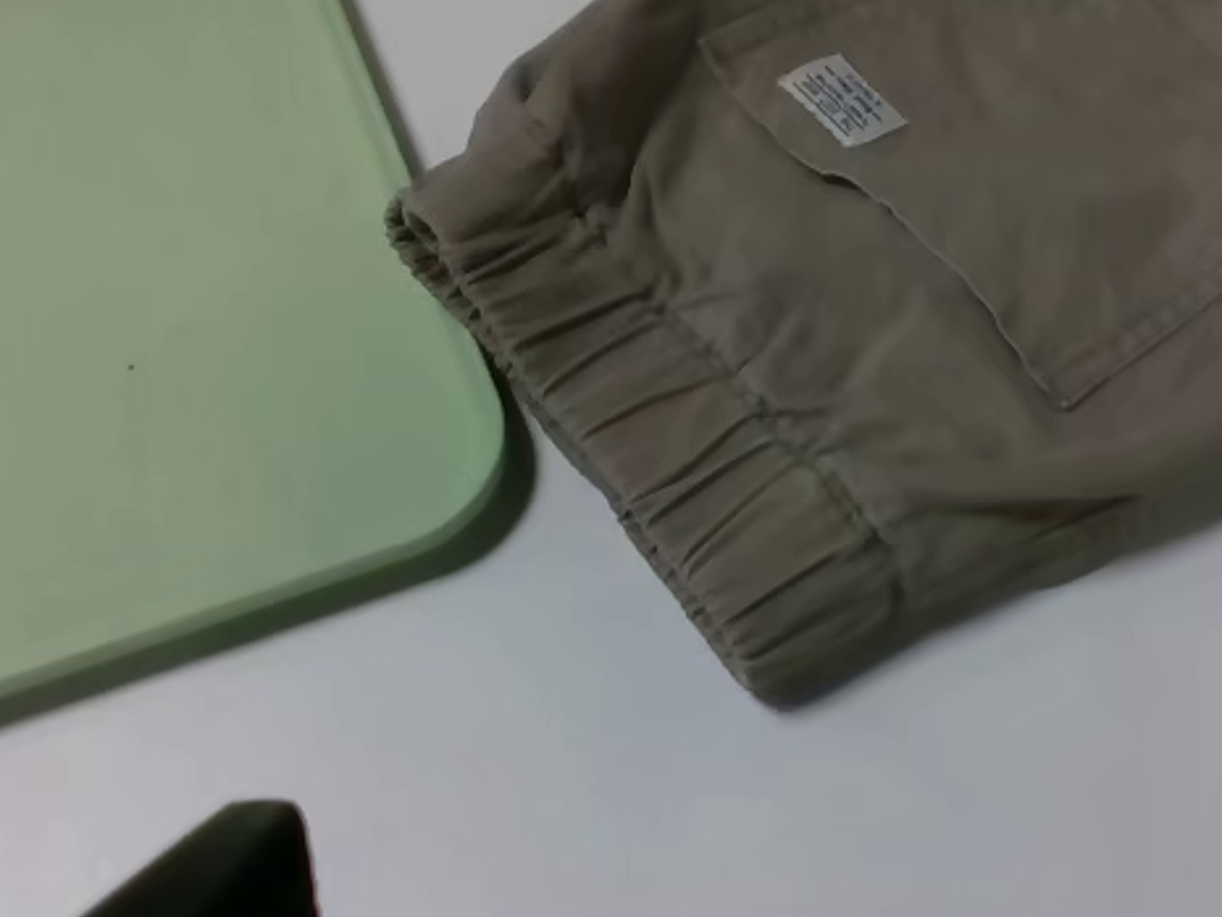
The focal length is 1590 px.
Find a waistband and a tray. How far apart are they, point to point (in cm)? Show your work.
Waistband: pixel (647, 437), depth ≈ 38.3 cm
Tray: pixel (148, 266), depth ≈ 43.8 cm
Difference across the image ≈ 14.8 cm
Depth difference = 43.8 − 38.3 = 5.5 cm
Total distance = √(difference across the image² + depth difference²) = √(14.8² + 5.5²) = 15.8 cm
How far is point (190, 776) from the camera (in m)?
0.37
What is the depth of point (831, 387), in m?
0.40
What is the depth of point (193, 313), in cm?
43.0
